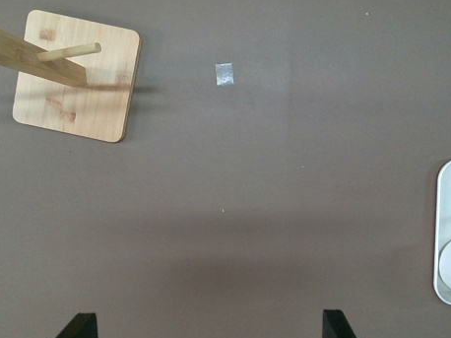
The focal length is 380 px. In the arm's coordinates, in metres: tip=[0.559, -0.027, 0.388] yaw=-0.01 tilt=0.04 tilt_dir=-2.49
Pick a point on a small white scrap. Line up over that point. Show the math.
Small white scrap: at (225, 68)
Where the gripper would land: (237, 188)
Gap right in the picture ~ -0.012 m
Gap up in the picture ~ 0.172 m
Picture right, in the arm's axes = (cos(yaw), sin(yaw)) = (cos(-0.01), sin(-0.01)) = (1.000, -0.010)
Picture up, in the arm's axes = (-sin(yaw), cos(yaw)) = (0.010, 1.000)
Move = gap right * picture right + gap up * picture up = -0.012 * (1.000, -0.010) + 0.172 * (0.010, 1.000) = (-0.010, 0.172) m
Target = tip + move = (0.559, -0.027) + (-0.010, 0.172) = (0.549, 0.145) m
Distance to move = sqrt((-0.010)**2 + 0.172**2) = 0.172 m
Lined up before moving (within 0.02 m)? 0.172 >= 0.02, so no
